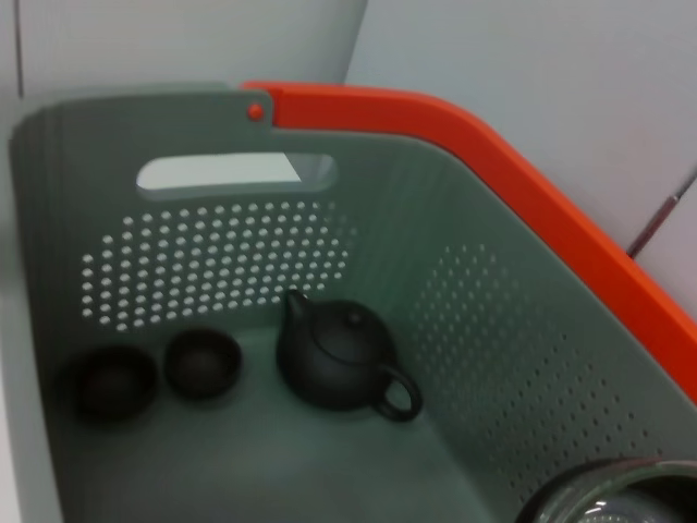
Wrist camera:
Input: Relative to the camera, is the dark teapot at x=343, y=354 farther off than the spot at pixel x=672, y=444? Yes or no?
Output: Yes
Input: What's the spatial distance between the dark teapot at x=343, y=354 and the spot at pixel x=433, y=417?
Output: 9.1 cm
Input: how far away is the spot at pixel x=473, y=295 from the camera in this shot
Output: 39.7 cm
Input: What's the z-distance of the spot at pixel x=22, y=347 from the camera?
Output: 22.9 cm
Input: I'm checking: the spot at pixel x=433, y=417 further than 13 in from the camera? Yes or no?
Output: Yes
